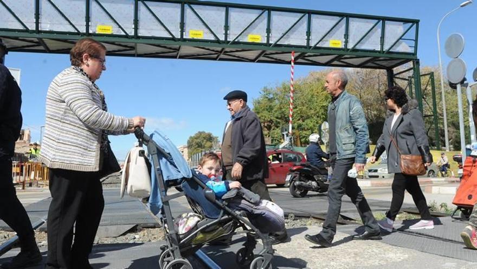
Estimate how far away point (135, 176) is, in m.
3.094
